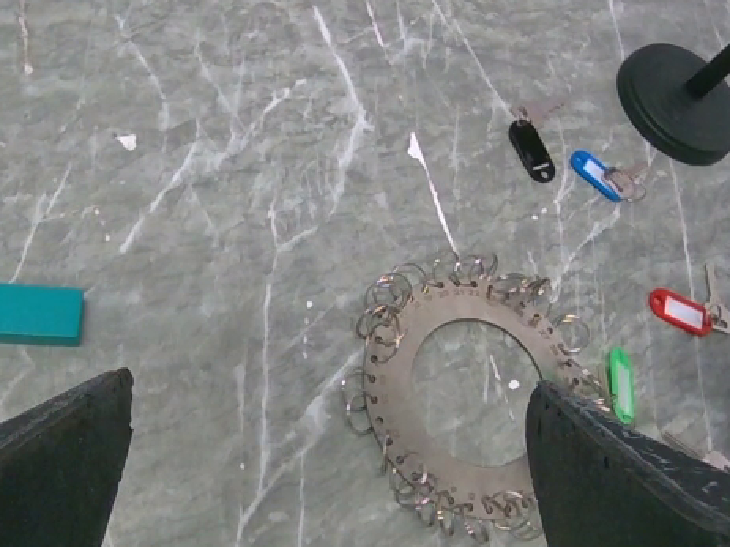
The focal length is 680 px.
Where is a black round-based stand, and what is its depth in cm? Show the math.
Pixel: (683, 123)
Edge pixels: (630, 55), (727, 152)
Size in the image = √((727 - 630)² + (152 - 55)²) = 137 px
Physical size ≈ 10.7 cm
Depth = focal length · physical size / size in the image = 680 · 10.7 / 137 = 53.1 cm
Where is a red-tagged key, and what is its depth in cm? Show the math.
Pixel: (674, 306)
Edge pixels: (650, 296), (711, 327)
Size in the image = √((711 - 650)² + (327 - 296)²) = 68 px
Physical size ≈ 4.7 cm
Depth = focal length · physical size / size in the image = 680 · 4.7 / 68 = 47.0 cm
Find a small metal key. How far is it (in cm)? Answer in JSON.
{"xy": [721, 317], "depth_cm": 47.1}
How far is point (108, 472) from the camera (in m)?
0.135
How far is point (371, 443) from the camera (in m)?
0.357
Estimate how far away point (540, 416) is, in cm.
13.8
